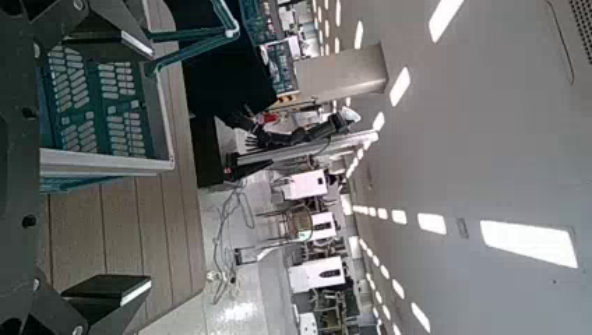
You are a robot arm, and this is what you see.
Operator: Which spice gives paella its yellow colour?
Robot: Saffron
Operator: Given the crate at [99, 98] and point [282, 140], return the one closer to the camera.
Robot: crate at [99, 98]
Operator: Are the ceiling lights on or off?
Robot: On
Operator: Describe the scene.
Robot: The photo shows a large indoor workspace, turned on its side, with rows of ceiling lights and a pale floor. A teal slotted basket sits by a wood-look surface near dark gripper parts. Further back are a black robotic-looking hand, cables, chairs and white furniture.
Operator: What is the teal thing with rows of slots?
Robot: It is a plastic basket or crate.
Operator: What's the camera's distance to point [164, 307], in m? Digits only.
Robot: 0.56
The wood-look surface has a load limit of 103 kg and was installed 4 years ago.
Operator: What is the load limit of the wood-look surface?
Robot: The load limit of the wood-look surface is 103 kg.
